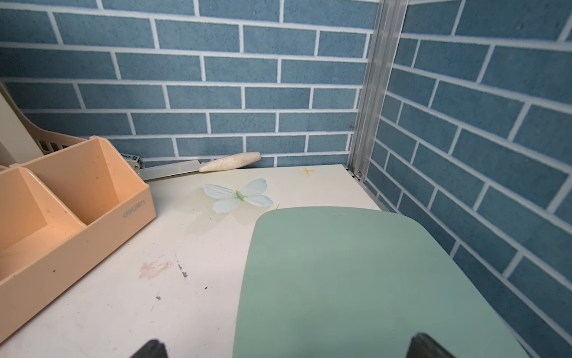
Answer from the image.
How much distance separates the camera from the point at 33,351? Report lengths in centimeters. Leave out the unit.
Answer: 18.4
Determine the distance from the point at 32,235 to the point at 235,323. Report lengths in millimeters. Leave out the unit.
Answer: 270
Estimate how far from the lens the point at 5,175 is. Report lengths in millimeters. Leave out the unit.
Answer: 250
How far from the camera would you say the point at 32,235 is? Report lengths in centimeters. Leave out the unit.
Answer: 28.3
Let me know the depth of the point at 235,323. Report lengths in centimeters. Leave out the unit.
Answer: 21.9
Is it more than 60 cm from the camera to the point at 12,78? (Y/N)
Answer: N
